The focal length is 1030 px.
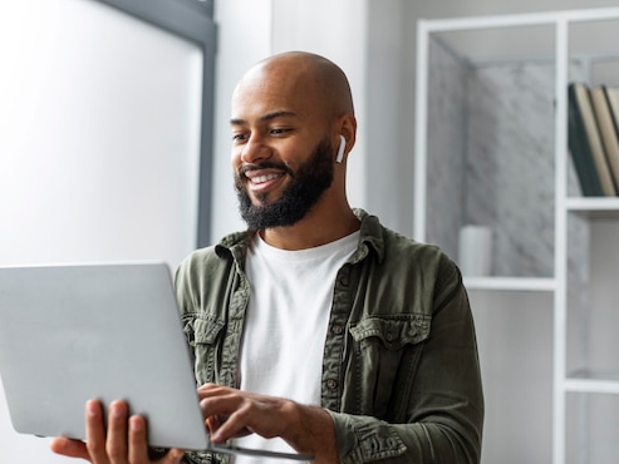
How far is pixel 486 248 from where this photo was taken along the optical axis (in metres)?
2.70

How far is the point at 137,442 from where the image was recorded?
3.61ft

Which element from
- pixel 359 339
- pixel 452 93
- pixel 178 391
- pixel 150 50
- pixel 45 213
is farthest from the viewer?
pixel 452 93

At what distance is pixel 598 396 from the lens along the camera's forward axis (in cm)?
285

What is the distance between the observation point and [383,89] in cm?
294

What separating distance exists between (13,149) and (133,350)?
963 millimetres

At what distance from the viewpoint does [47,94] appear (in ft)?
6.68

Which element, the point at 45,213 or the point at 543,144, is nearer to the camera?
the point at 45,213

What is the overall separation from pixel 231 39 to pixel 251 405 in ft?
5.56

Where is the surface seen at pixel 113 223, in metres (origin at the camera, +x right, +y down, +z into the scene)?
(-0.43, -0.02, 2.25)

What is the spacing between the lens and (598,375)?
2.70m

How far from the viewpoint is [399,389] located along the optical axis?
1379 millimetres

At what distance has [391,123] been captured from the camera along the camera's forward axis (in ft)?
9.90

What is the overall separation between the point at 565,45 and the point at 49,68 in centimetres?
124

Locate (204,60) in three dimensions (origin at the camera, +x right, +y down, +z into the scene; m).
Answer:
(-0.27, -0.44, 2.63)

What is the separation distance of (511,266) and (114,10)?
135 centimetres

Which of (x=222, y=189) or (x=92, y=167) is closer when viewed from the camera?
(x=92, y=167)

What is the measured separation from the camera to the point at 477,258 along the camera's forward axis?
2.69 meters

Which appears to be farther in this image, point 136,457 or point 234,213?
point 234,213

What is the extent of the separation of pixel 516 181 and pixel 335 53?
67cm

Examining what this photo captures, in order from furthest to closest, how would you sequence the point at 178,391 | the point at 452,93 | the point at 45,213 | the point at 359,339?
the point at 452,93
the point at 45,213
the point at 359,339
the point at 178,391

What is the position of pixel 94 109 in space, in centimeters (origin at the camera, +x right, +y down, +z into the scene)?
(-46, -26, 219)

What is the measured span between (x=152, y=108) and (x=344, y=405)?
4.13ft
